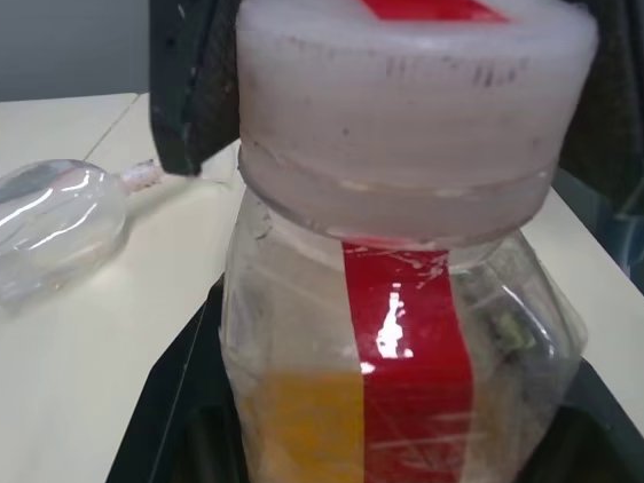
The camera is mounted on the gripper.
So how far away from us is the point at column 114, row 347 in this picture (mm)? Approx. 232 millimetres
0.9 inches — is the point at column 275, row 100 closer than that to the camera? No
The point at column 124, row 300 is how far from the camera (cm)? Approx. 25.9 centimetres
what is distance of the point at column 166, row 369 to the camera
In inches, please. Approx. 2.5 inches
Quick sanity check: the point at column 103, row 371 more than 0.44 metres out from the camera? No
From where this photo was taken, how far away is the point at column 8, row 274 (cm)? Approx. 24.7 centimetres
